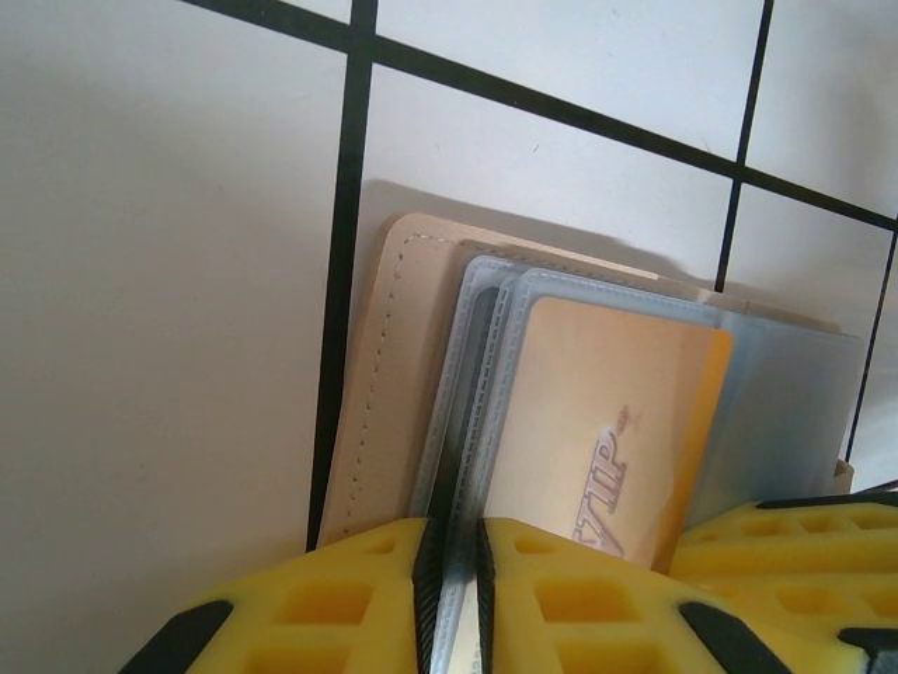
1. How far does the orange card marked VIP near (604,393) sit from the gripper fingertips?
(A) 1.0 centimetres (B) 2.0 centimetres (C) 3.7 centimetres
(C) 3.7 centimetres
